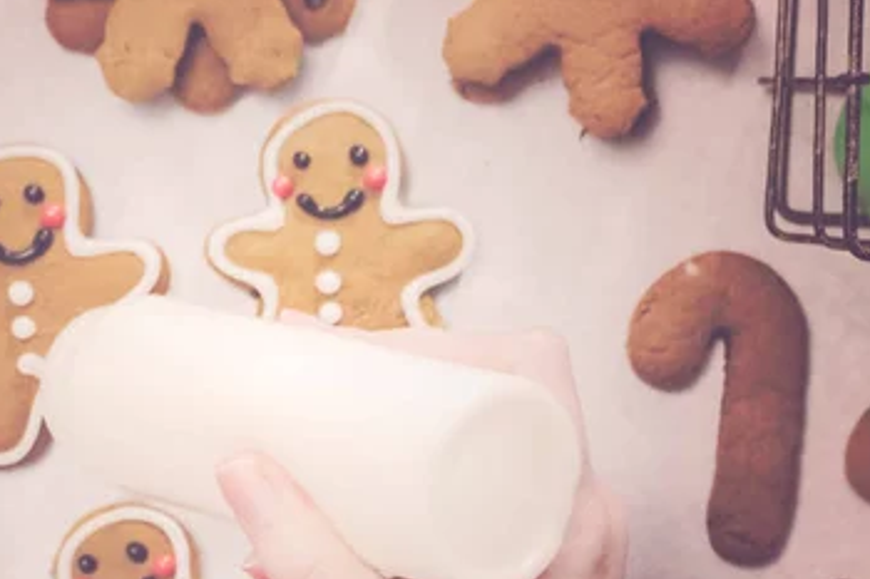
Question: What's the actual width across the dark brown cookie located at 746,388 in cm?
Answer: 4.5

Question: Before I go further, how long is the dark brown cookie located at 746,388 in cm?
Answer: 8.8

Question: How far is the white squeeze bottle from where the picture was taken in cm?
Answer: 40.5

